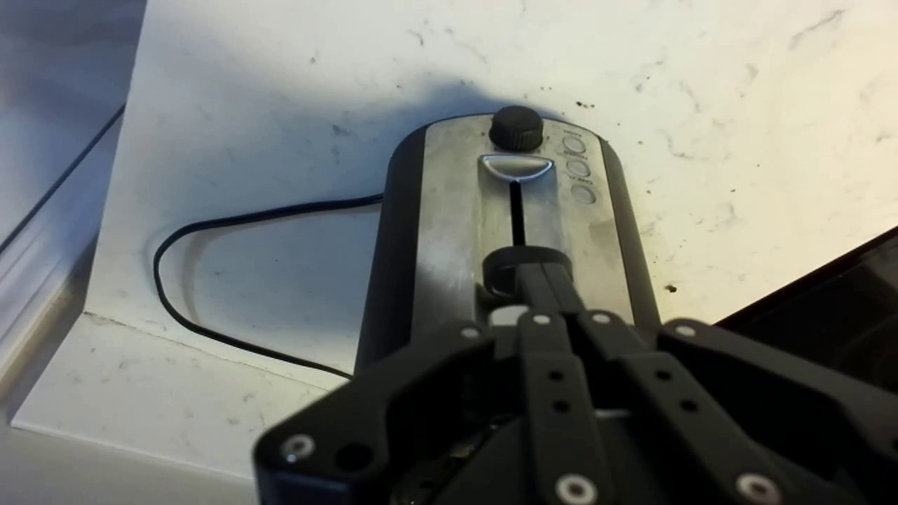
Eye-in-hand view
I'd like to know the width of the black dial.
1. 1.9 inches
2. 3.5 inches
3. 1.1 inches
3.

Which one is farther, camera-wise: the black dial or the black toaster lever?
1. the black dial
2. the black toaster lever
1.

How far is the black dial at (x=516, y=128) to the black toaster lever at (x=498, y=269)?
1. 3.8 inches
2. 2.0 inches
1.

